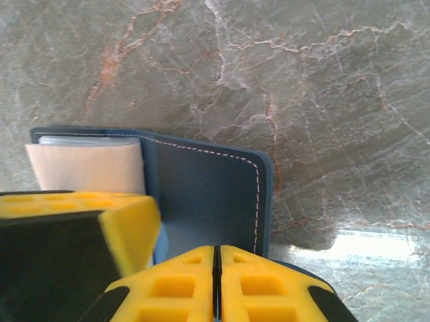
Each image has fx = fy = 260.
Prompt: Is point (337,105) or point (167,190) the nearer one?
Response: Point (337,105)

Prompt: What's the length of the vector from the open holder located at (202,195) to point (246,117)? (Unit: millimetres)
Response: Approx. 39 millimeters

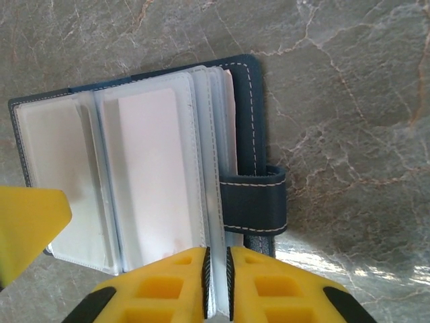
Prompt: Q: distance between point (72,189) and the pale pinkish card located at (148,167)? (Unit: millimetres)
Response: Approx. 59 millimeters

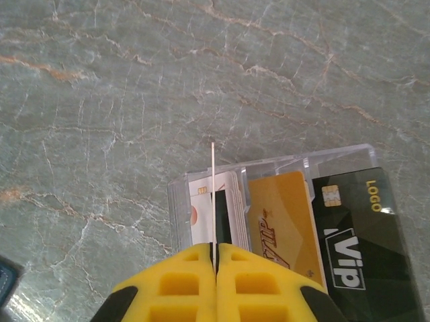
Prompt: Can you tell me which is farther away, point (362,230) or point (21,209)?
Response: Point (21,209)

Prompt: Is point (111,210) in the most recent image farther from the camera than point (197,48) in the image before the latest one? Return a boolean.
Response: True

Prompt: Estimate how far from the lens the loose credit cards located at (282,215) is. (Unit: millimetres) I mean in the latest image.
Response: Approx. 143 millimeters

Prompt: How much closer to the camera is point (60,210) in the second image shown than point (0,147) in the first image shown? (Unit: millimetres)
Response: 78 millimeters

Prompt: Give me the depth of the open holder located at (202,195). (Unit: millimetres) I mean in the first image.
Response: Approx. 117 millimeters

